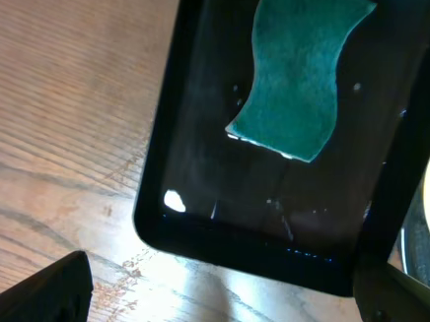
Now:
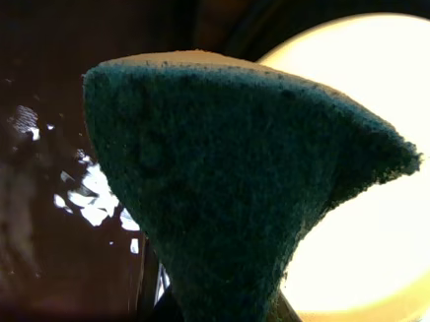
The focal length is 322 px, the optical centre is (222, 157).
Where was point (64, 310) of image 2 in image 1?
[302, 226]
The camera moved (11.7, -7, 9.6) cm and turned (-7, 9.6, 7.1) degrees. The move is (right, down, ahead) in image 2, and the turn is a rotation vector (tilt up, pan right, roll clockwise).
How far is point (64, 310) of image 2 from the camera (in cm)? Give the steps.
Match in image 1: (302, 226)
Lens distortion: small
Without the rotation = (302, 226) rotated by (7, -9.6, -7.1) degrees = (251, 178)
Shift in x = 251 - 64 = 187 px
Pixels from centre = 251 - 222 = 29 px
Depth = (focal length · move right - pixels from centre · move ahead) / shift = (322 · 11.7 - 29 · 9.6) / 187 = (3767.4 - 278.4) / 187 = 3489 / 187 = 18.7 cm
